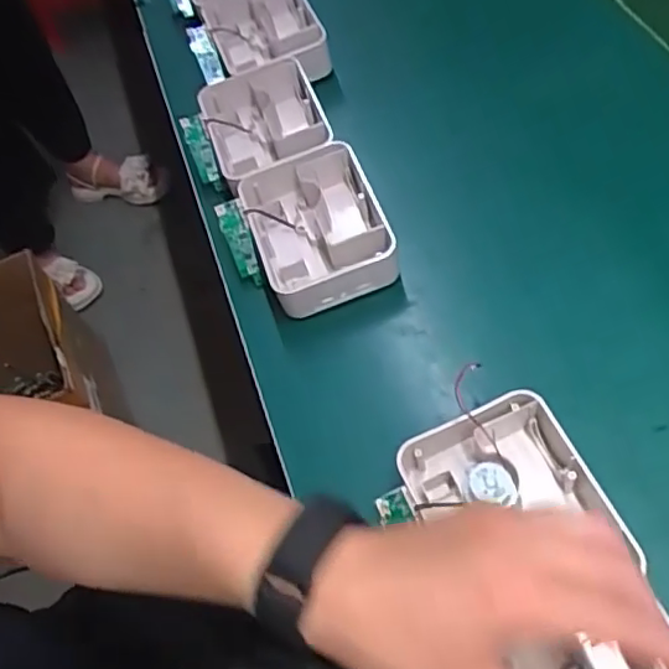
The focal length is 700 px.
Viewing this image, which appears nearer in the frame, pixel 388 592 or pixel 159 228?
pixel 388 592

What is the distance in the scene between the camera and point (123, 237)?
164.3 cm

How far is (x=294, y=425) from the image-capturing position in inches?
25.10

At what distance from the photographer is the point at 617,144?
82.3 cm

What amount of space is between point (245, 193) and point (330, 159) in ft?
0.250

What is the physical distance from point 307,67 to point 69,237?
1149mm

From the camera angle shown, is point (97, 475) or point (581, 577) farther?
point (97, 475)

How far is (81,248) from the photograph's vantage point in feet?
5.425

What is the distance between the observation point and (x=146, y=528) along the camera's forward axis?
0.354m

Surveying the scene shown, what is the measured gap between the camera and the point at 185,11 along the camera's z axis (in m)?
0.754

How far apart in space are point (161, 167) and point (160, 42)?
853 millimetres

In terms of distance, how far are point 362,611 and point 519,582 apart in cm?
6.4

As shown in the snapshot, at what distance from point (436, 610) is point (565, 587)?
5.1cm

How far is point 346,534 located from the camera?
1.024 feet

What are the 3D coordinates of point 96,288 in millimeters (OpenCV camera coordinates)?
(-515, -100, 1503)

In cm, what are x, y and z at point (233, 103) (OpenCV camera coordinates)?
(-9.5, -21.8, 65.9)

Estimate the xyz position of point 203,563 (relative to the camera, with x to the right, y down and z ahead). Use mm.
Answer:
(-65, 114, 348)

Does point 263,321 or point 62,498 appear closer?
point 62,498

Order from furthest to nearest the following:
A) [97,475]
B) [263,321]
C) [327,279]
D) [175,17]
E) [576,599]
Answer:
[175,17], [263,321], [327,279], [97,475], [576,599]

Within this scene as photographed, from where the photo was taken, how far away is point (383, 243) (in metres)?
0.518

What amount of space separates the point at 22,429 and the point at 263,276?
225mm

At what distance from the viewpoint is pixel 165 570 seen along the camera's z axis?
14.06 inches

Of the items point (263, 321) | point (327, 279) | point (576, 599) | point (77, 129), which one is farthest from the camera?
point (77, 129)
